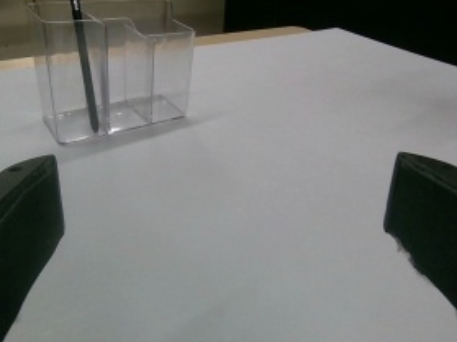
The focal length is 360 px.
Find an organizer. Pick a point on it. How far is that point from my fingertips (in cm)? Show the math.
Where the fingertips would meet: pixel (219, 169), depth ~ 11.4 cm
Organizer: pixel (138, 43), depth ~ 28.3 cm
Forward = object depth - fingertip depth = 28.3 - 11.4 = 16.9 cm
Right of the fingertips ~ -5.0 cm
Down from the fingertips ~ -8.9 cm
Total distance = sqrt(forward**2 + right**2 + down**2) = sqrt(16.9**2 + (-5.0)**2 + (-8.9)**2) = 19.7 cm
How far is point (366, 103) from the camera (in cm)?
42.0
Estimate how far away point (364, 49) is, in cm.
61.0
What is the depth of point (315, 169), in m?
0.298
